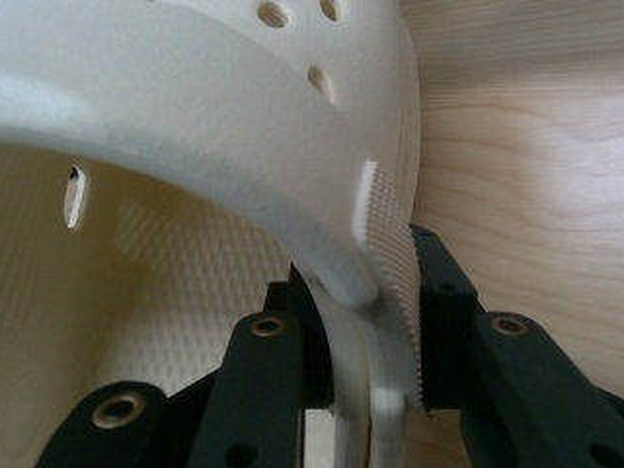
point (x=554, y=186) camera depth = 5.3 in
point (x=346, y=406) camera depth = 2.9 in
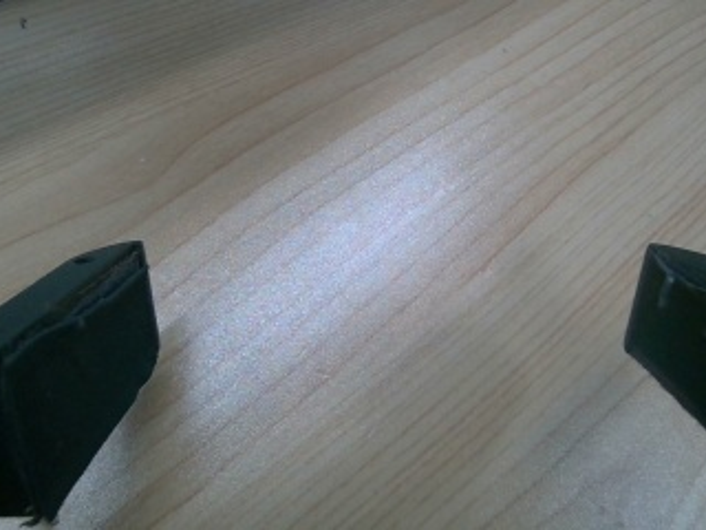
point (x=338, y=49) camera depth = 6.0 in
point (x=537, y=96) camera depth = 6.1 in
